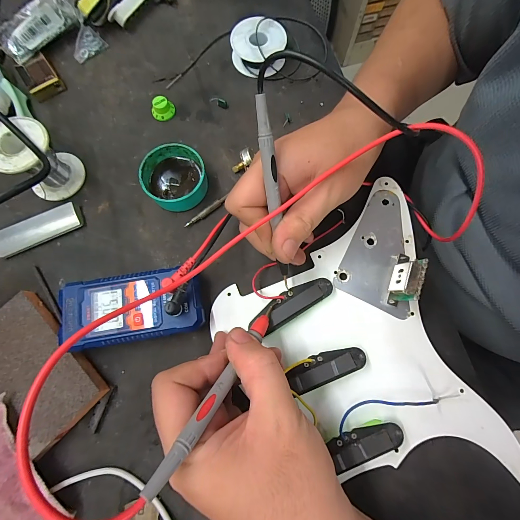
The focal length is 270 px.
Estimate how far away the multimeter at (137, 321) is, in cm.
23.7
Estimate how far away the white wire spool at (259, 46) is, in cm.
30.7
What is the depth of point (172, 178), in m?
0.26
